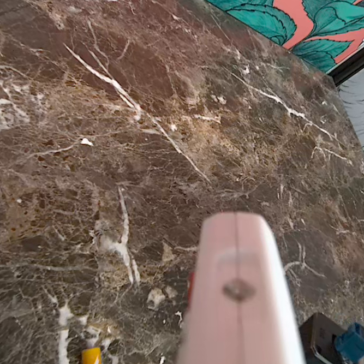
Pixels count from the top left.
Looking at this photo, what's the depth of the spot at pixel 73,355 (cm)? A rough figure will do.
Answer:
22
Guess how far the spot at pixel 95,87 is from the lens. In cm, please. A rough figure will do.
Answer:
33
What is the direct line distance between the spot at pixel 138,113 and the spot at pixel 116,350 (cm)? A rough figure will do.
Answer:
19
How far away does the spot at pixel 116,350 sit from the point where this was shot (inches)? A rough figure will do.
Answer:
10
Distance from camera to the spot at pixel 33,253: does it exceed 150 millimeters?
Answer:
yes
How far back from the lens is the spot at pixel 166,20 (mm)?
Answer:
445
